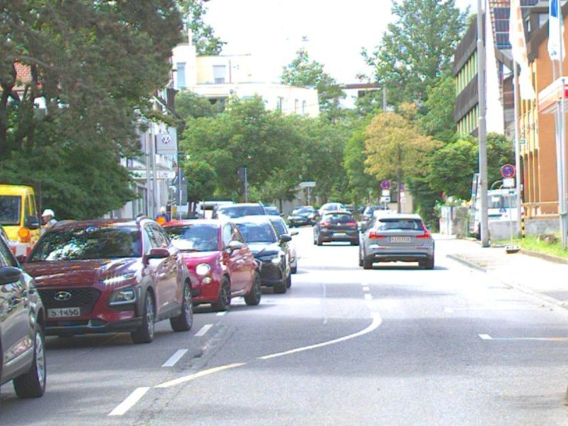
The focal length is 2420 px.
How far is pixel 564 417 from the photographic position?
17.5 metres

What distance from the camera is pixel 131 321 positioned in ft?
96.9

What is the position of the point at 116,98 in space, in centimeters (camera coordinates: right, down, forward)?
(-463, -314, 6721)

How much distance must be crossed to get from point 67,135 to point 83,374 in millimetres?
55089

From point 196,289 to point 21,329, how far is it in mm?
12572

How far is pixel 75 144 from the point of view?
7630 cm

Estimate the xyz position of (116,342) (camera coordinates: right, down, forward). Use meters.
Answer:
(-1.98, 1.53, 28.79)

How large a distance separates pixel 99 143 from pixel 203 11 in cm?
2694

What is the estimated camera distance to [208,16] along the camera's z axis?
50931 millimetres

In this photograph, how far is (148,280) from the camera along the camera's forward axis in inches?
1156

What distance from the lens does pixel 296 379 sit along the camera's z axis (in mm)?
21855

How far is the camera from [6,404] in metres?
18.5

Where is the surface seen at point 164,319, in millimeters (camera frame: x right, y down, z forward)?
(-1458, 1300, 29677)

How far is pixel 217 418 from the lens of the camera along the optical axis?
17.6 m

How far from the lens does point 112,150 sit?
7762 cm

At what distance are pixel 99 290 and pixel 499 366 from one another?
7072 mm
